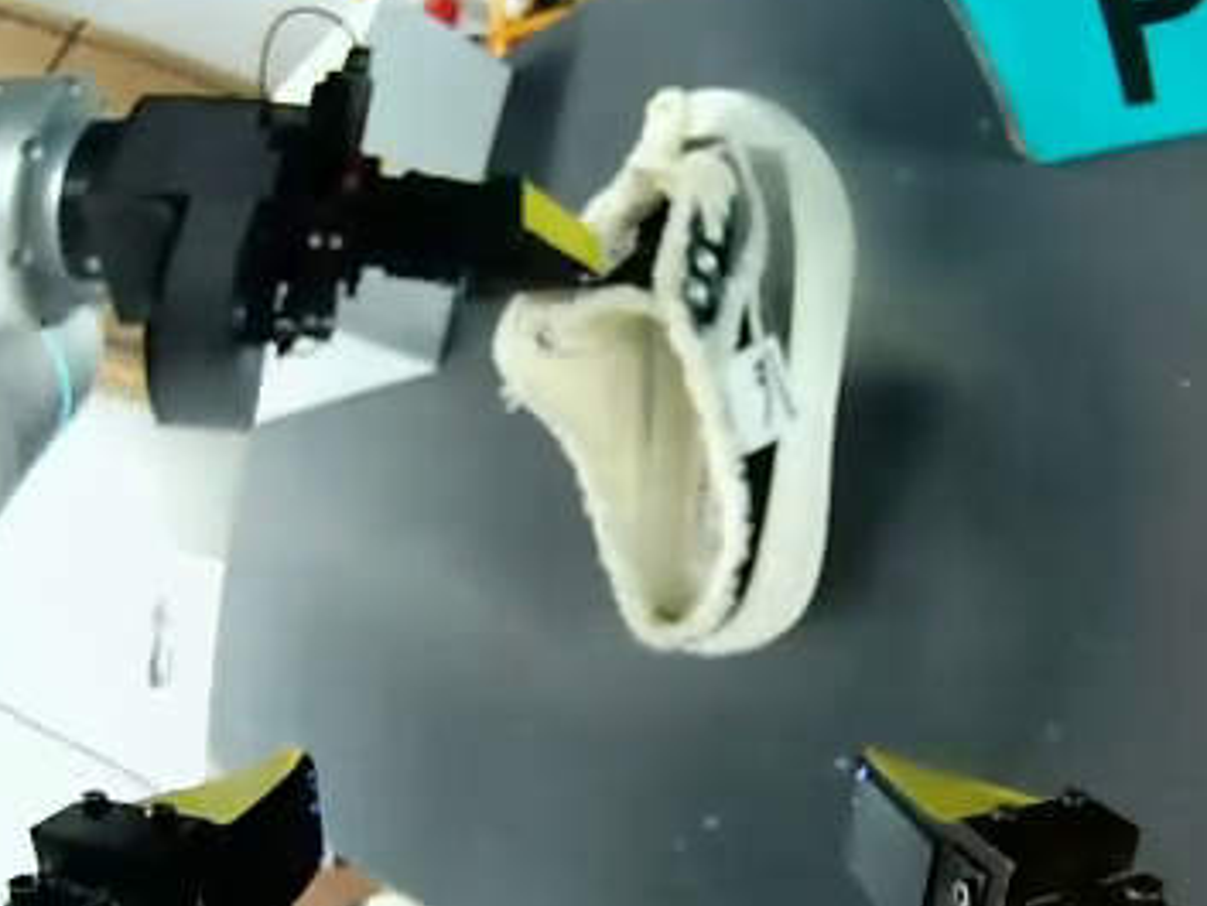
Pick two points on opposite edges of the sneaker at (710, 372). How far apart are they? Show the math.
Physical span ≈ 13.5 cm
Endpoints: (493, 350), (836, 385)
Apparent span = √((836 - 493)² + (385 - 350)²) = 345 px
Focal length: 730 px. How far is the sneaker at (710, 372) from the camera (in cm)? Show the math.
Distance from the camera = focal length × physical span / apparent span = 730 × 13.5 / 345 = 28.6 cm
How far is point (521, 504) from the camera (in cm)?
40.8
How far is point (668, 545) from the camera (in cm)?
28.9
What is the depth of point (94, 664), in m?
1.274
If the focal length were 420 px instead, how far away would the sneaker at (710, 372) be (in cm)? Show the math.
Distance from the camera = focal length × physical span / apparent span = 420 × 13.5 / 345 = 16.4 cm
